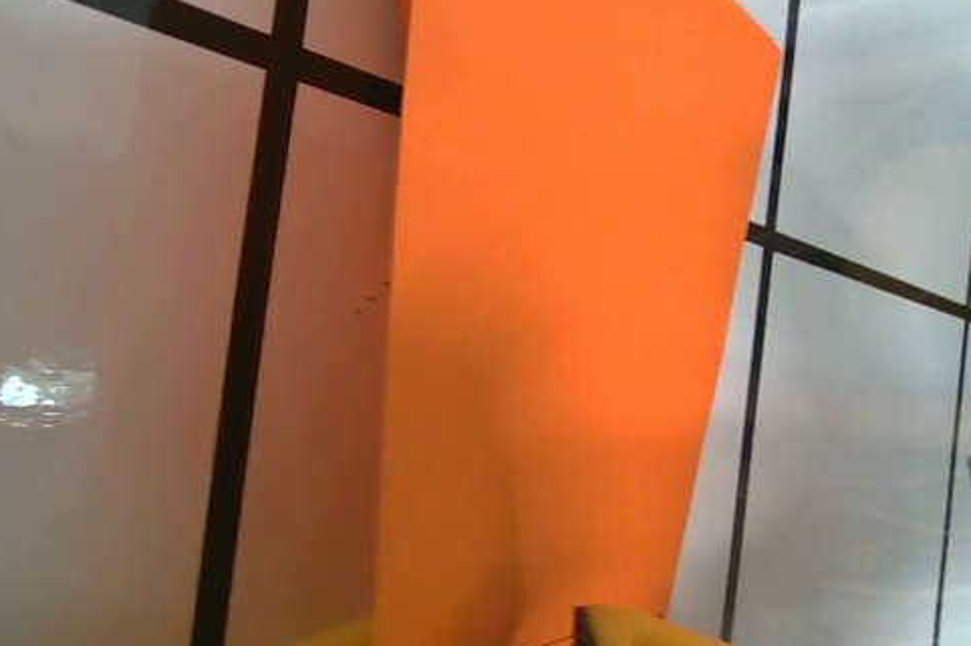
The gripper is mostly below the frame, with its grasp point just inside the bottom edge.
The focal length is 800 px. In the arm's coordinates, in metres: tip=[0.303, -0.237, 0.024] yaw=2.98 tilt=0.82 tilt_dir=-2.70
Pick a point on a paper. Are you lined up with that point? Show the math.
Paper: at (557, 266)
Spot straight below the gripper: (496, 633)
Error right in the image ≈ 0.013 m
Error up in the image ≈ 0.045 m
Image right, in the arm's axes = (cos(yaw), sin(yaw)) = (cos(2.98), sin(2.98)) = (-0.987, 0.161)
Image up, in the arm's axes = (-sin(yaw), cos(yaw)) = (-0.161, -0.987)
Move = error right * image right + error up * image up = 0.013 * (-0.987, 0.161) + 0.045 * (-0.161, -0.987) = (-0.020, -0.042) m
Target = tip + move = (0.303, -0.237) + (-0.020, -0.042) = (0.283, -0.279) m
Distance to move = sqrt((-0.020)^2 + (-0.042)^2) = 0.047 m
Lined up (within 0.02 m)? 0.047 >= 0.02, so no
